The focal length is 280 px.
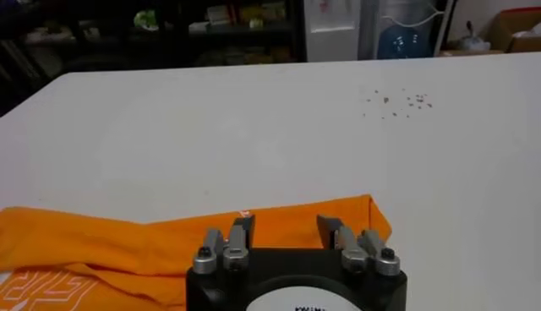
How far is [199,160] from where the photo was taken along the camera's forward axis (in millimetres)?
448

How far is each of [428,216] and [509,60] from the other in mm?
412

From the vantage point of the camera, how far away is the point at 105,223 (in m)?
0.377

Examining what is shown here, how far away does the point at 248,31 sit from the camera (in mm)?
1689

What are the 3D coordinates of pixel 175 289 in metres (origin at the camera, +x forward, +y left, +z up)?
(0.295, 0.105, -0.142)

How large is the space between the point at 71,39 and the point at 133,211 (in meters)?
2.304

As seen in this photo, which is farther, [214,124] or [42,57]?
[42,57]

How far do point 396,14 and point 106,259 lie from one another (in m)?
2.016

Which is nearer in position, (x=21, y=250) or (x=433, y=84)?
(x=21, y=250)

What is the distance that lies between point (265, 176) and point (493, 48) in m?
1.910

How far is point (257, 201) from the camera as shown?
373 mm

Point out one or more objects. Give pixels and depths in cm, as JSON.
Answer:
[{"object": "cloth", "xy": [286, 221], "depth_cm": 33.9}, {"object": "T-shirt", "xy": [127, 244], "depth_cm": 34.5}]

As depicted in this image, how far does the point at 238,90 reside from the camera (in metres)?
0.583

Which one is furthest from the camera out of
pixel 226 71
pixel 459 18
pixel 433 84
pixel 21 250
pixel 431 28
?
pixel 459 18

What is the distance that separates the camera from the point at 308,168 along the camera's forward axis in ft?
1.314

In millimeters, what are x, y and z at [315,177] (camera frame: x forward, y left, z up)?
(389, -59, -29)

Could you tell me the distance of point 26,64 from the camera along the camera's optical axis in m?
2.254

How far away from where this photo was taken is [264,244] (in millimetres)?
323
